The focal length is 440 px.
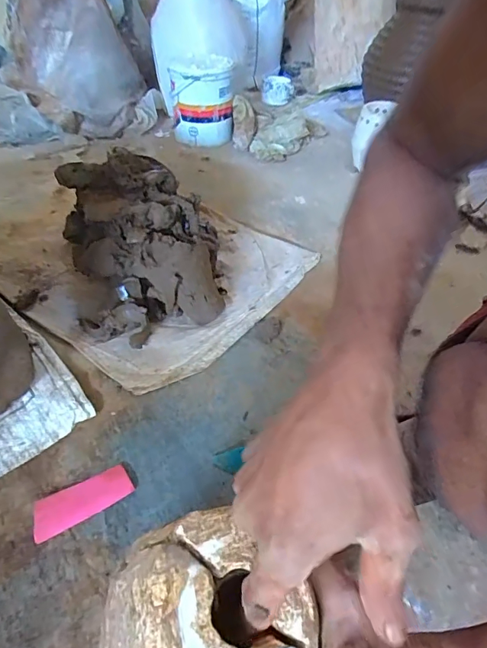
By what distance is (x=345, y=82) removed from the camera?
156.0 centimetres

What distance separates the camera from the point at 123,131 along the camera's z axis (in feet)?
4.17

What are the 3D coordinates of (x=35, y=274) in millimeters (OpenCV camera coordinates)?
(-378, -89, 799)

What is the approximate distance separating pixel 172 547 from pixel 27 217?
0.89m

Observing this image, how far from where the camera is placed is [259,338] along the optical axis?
703 millimetres

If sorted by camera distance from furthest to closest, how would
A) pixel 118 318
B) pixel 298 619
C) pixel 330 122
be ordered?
pixel 330 122 → pixel 118 318 → pixel 298 619

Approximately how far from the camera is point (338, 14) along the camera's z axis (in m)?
1.43

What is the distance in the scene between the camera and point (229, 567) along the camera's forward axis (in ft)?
0.83

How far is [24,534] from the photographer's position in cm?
47.8

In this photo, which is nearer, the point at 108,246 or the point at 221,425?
the point at 221,425

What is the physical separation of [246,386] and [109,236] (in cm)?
33.1

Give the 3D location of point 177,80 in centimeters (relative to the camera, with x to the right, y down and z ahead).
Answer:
(-17.1, -63.3, 114.6)

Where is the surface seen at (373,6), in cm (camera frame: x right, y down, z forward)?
(41.3, -101.0, 140.5)

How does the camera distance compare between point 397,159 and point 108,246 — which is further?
point 108,246

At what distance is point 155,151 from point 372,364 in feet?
3.80

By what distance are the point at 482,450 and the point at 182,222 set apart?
62.8 centimetres

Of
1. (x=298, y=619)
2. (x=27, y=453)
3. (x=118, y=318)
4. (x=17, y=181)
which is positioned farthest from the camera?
(x=17, y=181)

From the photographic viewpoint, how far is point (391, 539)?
21.7 cm

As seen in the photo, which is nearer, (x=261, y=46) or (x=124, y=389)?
(x=124, y=389)

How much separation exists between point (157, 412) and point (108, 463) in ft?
0.30

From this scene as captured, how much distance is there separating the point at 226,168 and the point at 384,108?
16.63 inches

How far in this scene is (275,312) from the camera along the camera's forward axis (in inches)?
29.33

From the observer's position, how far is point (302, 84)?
5.164ft
